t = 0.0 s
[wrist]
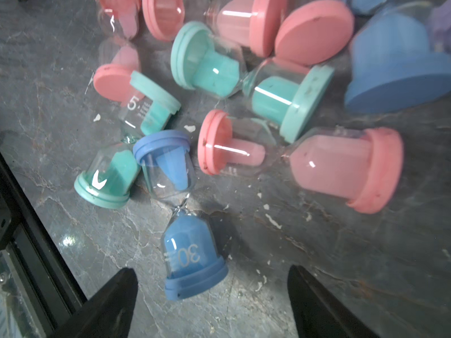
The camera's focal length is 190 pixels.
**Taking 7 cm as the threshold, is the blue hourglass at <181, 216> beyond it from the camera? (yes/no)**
yes

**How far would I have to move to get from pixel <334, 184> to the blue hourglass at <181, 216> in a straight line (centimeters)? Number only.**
9.5

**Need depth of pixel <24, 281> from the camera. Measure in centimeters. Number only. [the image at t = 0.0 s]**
20.3

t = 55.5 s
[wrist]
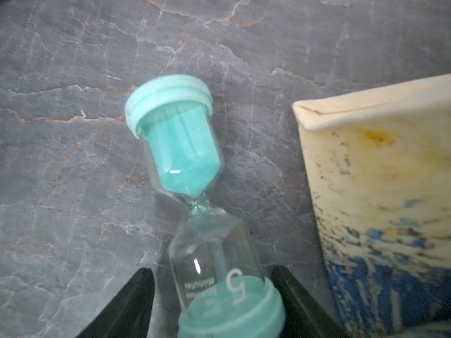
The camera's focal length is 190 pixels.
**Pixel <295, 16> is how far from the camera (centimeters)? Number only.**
13.5

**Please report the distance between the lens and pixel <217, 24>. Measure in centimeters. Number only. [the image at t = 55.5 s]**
13.3

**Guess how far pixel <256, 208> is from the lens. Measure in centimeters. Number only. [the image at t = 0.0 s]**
14.3

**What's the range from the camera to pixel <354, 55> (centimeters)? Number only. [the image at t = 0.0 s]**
11.3

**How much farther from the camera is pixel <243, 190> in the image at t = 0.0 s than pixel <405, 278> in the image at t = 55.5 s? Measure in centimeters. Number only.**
6.2

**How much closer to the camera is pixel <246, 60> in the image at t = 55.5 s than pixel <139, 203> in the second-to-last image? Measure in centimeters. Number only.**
4.6

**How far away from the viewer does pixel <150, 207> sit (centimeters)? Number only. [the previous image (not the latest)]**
17.1

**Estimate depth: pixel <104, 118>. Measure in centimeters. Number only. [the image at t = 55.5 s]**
11.9

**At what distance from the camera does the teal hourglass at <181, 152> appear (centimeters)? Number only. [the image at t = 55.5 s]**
8.6

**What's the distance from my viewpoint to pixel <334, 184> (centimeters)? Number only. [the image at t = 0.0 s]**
10.4

